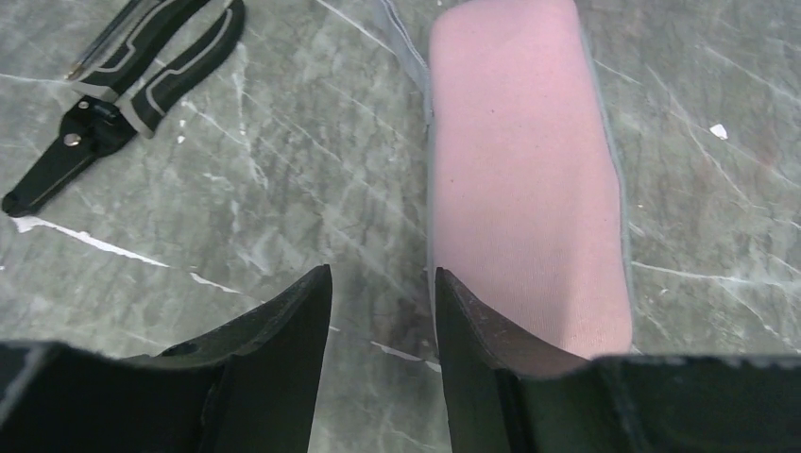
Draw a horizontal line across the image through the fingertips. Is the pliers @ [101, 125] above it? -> Yes.
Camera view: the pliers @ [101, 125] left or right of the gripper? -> The answer is left.
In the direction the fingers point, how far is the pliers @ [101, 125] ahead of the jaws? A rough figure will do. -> 11 centimeters ahead.
